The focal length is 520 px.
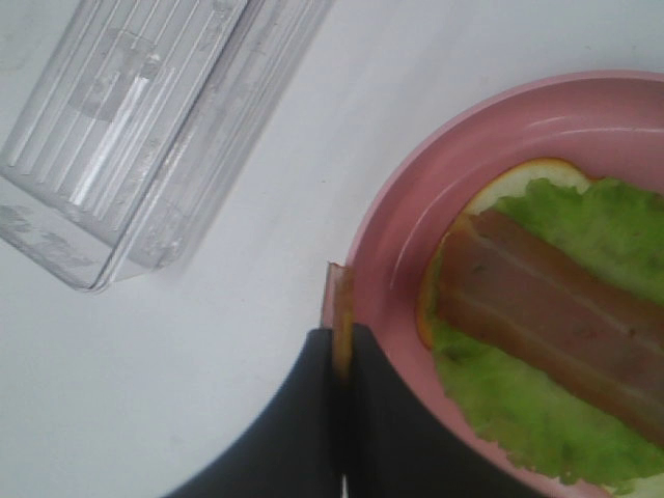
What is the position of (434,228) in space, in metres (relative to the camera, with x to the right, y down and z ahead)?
(0.044, 0.000, 0.222)

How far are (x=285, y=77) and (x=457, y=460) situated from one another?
0.226 m

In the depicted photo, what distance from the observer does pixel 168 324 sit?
26.9 centimetres

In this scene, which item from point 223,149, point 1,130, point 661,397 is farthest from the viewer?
point 1,130

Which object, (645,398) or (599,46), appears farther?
(599,46)

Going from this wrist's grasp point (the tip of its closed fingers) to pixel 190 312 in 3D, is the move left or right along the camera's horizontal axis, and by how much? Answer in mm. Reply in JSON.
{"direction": "left", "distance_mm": 73}

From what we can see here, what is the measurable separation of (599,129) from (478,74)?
2.32 inches

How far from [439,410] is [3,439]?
0.781 ft

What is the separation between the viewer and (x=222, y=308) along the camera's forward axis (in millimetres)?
263

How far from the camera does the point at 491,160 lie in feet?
0.730

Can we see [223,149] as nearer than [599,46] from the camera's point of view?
No

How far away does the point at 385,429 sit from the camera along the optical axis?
77mm

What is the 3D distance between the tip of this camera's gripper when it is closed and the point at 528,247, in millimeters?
109

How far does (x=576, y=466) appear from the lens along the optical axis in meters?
0.196

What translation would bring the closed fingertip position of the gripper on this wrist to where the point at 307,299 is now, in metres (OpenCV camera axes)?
(-0.012, 0.003, 0.131)

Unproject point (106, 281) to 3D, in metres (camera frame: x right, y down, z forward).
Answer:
(-0.098, 0.023, 0.227)

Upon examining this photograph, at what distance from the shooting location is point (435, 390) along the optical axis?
219 mm

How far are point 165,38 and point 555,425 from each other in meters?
0.259

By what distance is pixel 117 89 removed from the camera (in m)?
0.284

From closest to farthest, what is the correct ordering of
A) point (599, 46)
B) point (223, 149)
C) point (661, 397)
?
point (661, 397)
point (599, 46)
point (223, 149)

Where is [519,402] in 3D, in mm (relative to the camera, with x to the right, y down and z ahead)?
(71, 65, 198)

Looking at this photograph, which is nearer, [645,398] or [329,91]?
[645,398]

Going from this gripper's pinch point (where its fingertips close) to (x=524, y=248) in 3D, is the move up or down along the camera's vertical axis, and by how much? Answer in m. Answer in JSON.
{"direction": "up", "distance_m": 0.024}

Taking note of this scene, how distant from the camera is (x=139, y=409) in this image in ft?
0.883

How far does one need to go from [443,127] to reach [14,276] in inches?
9.71

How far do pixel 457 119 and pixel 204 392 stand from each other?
178mm

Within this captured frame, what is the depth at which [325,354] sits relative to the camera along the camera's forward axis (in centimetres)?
10.2
